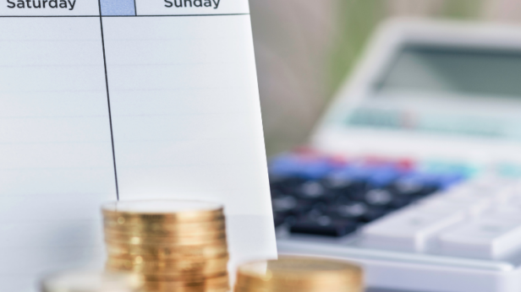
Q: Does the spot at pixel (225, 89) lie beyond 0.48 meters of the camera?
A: No
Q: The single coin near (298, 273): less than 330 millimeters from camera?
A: Yes
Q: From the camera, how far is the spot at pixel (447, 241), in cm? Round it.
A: 28 centimeters
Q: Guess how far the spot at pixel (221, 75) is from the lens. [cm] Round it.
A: 24 centimeters
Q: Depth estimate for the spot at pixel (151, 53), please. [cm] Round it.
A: 24 centimeters
